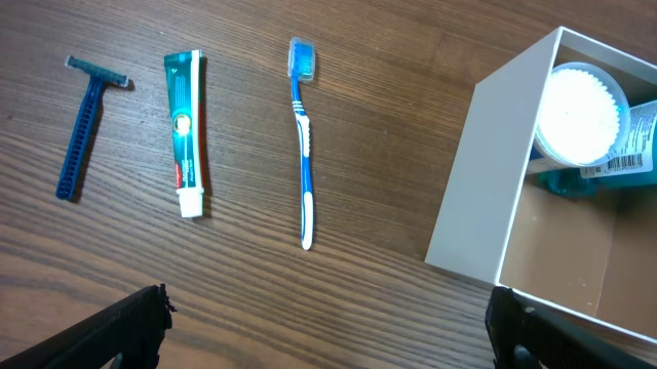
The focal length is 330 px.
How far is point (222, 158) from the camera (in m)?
0.29
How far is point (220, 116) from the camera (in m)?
0.29
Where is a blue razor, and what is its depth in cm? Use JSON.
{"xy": [101, 76], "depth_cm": 27.7}
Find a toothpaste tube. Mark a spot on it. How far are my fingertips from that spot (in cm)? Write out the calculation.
Where the fingertips would meet: at (324, 303), depth: about 9.5 cm
Toothpaste tube: at (183, 62), depth: about 28.6 cm
Ahead = object depth - fingertip depth = 28.6 - 9.5 = 19.1 cm
Right of the fingertips: about -12.4 cm
Down from the fingertips: about -14.1 cm
Total distance = sqrt(ahead^2 + right^2 + down^2) = sqrt(19.1^2 + (-12.4)^2 + (-14.1)^2) = 26.8 cm
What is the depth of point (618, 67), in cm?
24.0
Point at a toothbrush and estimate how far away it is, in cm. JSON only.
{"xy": [302, 47], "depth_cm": 30.0}
